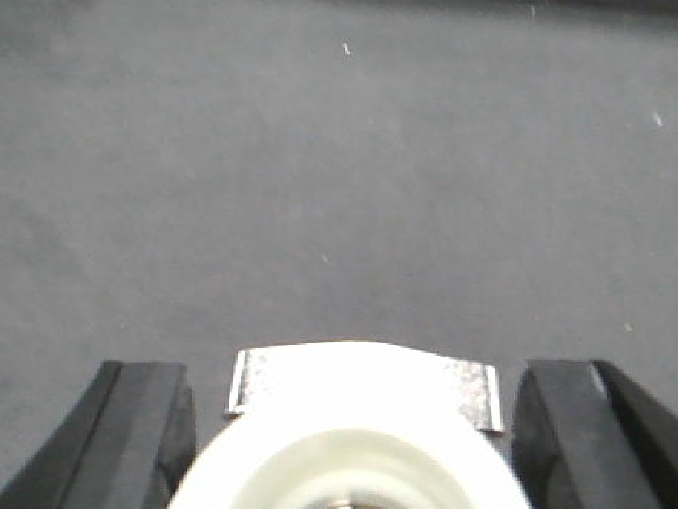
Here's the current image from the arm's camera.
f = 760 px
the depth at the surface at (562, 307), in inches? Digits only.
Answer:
22.3
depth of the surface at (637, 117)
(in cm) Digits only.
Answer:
70.8
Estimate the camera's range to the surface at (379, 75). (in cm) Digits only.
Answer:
74.2
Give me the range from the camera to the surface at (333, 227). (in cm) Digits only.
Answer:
61.2
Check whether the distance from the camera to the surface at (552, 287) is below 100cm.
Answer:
yes
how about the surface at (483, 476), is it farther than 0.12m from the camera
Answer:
no
